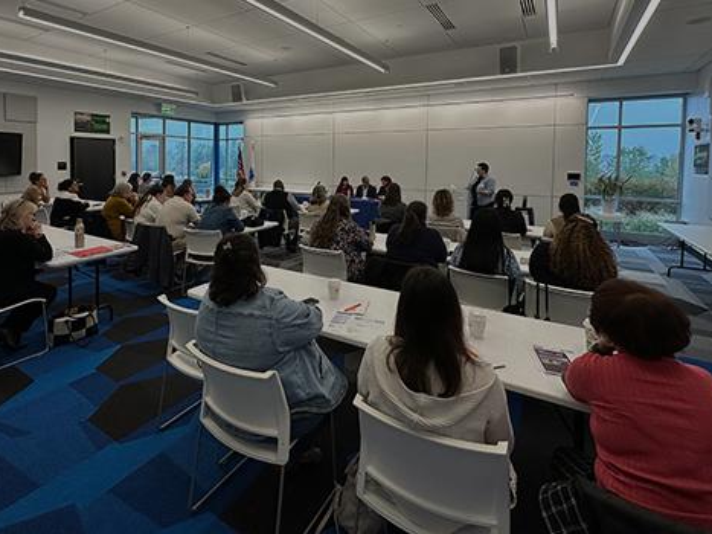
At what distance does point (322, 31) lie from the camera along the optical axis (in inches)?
262

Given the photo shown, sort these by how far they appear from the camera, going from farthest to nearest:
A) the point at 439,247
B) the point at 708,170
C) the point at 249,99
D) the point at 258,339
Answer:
the point at 249,99
the point at 708,170
the point at 439,247
the point at 258,339

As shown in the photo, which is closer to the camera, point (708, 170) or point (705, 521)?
point (705, 521)

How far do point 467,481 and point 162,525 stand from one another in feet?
4.55

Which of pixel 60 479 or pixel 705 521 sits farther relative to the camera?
pixel 60 479

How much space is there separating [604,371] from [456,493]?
22.0 inches

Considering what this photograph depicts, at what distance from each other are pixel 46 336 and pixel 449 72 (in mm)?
8722

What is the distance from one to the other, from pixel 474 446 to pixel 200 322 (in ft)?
4.12

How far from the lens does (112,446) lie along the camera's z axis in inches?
103

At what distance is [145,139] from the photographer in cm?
1356

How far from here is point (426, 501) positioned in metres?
1.50

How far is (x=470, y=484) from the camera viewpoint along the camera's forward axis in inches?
56.3

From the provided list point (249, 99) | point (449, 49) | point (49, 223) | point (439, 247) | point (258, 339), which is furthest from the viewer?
point (249, 99)

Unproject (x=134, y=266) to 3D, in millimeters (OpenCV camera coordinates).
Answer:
(-2691, -9, 5936)

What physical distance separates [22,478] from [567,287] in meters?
3.08

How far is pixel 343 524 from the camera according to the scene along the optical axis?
69.9 inches

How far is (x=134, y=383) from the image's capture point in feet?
11.0

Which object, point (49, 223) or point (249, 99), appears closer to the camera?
point (49, 223)

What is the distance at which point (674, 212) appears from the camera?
9.99 metres

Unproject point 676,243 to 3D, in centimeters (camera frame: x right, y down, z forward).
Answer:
(600, -45, 994)

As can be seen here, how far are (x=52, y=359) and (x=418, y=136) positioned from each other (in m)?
9.58

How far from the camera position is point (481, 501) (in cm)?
144

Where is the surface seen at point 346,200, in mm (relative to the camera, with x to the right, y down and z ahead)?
(-89, -585, 4446)
